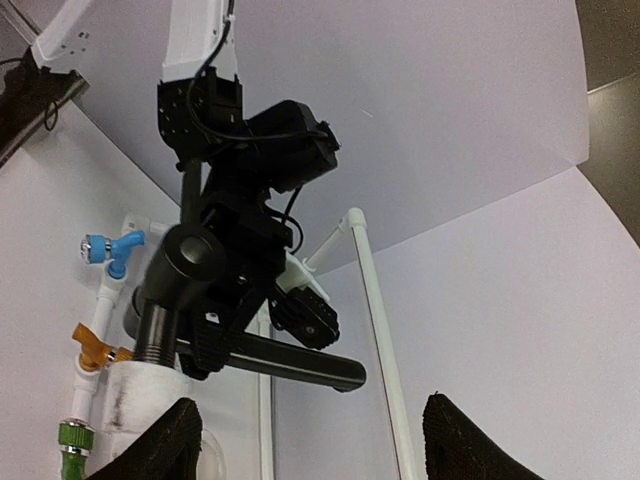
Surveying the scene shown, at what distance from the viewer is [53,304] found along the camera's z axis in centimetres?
38.4

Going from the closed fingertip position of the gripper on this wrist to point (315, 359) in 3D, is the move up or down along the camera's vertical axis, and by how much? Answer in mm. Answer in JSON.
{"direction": "down", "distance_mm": 36}

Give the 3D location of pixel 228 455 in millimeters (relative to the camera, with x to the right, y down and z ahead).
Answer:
(-159, 406, 553)

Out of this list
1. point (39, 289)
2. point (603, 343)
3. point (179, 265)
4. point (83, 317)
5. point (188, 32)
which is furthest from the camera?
point (603, 343)

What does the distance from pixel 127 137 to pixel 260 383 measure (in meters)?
0.61

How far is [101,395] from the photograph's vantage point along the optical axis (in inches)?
15.52

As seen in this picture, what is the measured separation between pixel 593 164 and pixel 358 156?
0.69m

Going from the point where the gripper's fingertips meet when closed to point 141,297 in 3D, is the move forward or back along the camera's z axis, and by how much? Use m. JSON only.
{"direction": "forward", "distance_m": 0.057}

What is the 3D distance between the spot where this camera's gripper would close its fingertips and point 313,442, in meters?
0.70

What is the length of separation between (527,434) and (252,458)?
1.748ft

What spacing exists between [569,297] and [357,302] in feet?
1.65

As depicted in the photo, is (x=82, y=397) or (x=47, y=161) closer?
(x=82, y=397)

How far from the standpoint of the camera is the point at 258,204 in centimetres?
27.7

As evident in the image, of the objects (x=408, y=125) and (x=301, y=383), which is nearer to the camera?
(x=408, y=125)

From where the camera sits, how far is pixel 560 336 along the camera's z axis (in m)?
0.54

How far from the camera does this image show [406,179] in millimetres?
753

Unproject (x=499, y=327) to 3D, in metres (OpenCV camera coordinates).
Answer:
(0.383, 0.177, 0.621)

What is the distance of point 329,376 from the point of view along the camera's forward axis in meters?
0.24

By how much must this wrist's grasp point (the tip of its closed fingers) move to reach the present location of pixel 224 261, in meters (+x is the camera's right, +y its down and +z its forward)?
(-0.041, -0.042, 0.055)

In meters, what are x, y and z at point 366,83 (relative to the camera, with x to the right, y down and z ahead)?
(0.100, -0.293, 0.591)

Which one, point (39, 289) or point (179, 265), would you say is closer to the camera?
point (179, 265)

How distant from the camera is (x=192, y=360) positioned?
7.33 inches

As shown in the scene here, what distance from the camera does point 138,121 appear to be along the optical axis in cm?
60.1

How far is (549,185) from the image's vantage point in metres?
0.74

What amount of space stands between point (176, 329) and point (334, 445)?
647mm

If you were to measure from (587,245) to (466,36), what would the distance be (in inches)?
20.17

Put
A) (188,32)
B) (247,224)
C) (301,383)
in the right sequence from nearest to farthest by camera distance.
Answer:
(247,224)
(188,32)
(301,383)
